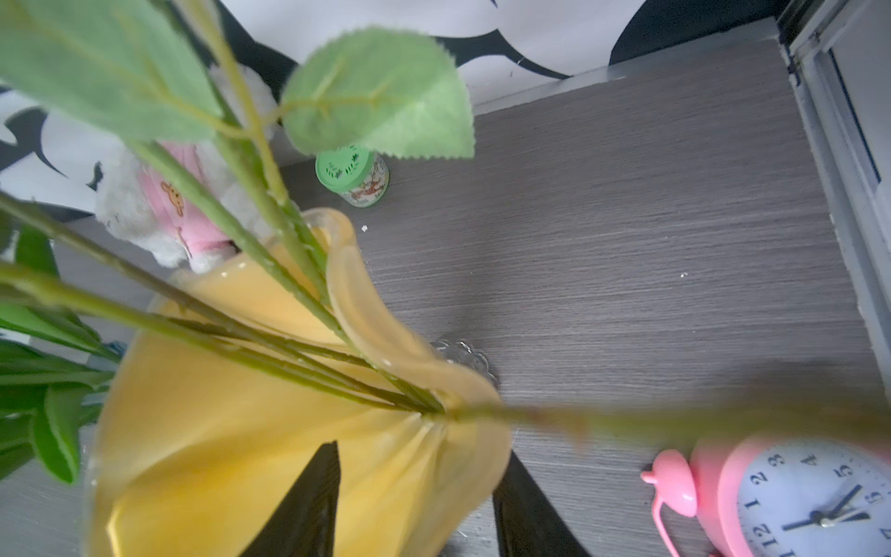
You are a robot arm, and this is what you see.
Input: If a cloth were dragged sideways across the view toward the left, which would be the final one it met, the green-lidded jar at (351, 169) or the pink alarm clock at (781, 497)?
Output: the green-lidded jar
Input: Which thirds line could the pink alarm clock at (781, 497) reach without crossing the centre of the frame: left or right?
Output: right
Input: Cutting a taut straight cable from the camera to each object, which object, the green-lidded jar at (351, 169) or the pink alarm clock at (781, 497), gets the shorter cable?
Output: the pink alarm clock
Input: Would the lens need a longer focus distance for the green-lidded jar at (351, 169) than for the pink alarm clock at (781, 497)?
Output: yes
